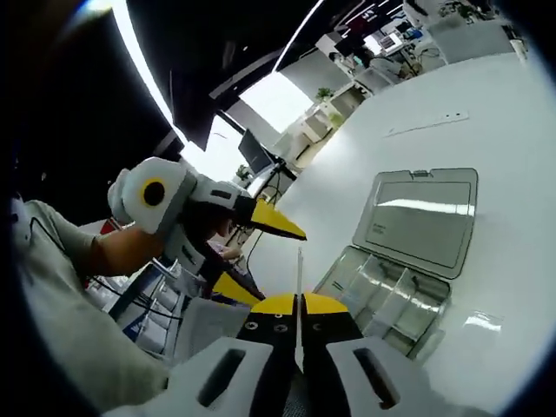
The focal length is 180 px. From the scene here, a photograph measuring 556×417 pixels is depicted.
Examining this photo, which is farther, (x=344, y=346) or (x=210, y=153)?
(x=210, y=153)

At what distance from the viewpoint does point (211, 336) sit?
244 mm

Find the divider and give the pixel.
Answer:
(299,269)

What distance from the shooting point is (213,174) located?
362.6 cm

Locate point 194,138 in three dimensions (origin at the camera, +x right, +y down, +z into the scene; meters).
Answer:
(-0.640, -0.478, 0.998)

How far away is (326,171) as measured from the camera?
664 millimetres

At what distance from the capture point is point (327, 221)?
43.3cm

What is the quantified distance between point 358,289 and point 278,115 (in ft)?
15.48

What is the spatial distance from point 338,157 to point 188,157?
3864 mm

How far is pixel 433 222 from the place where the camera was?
0.16 metres

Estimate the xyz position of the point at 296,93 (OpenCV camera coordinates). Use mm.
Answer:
(109, -3162, 4143)

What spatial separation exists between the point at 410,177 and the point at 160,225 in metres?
0.30

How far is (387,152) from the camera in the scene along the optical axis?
41.6cm

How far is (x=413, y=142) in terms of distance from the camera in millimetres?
353

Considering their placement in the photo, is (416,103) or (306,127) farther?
(306,127)

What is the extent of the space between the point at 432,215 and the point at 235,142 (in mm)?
3990

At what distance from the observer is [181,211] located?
0.17m

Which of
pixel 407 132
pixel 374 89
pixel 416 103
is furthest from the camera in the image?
pixel 374 89
